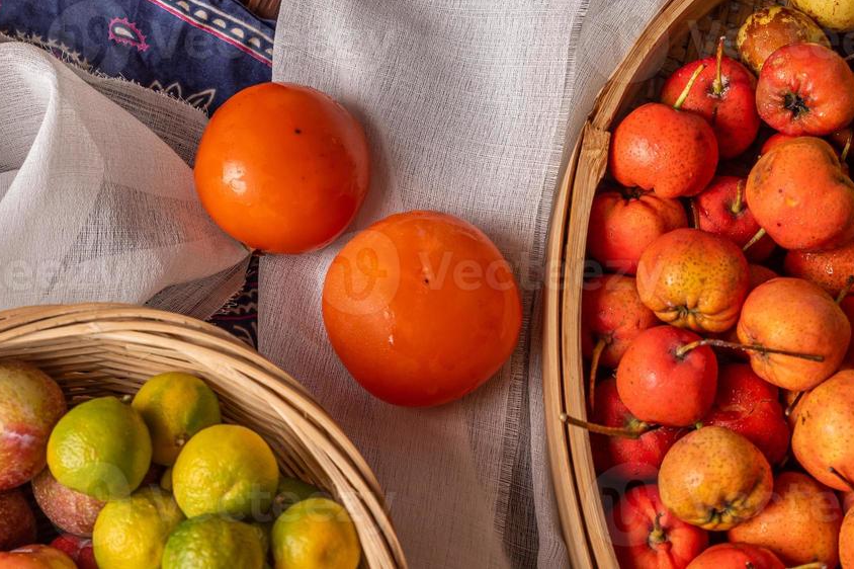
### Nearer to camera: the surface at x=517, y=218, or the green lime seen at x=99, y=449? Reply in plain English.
Of the surface at x=517, y=218 and the green lime seen at x=99, y=449, the camera is closer to the green lime seen at x=99, y=449.

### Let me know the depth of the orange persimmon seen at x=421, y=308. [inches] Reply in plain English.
Measured from the camera, the orange persimmon seen at x=421, y=308 is 23.7 inches away.

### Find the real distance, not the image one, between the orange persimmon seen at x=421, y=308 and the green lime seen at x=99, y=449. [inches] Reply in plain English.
Measured point to point, the orange persimmon seen at x=421, y=308 and the green lime seen at x=99, y=449 are 4.8 inches apart.

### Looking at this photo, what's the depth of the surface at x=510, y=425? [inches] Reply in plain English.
The estimated depth of the surface at x=510, y=425 from the camera is 25.3 inches.

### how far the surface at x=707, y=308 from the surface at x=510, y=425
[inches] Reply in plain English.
Measured in 3D, the distance from the surface at x=707, y=308 to the surface at x=510, y=425 is 4.1 inches.

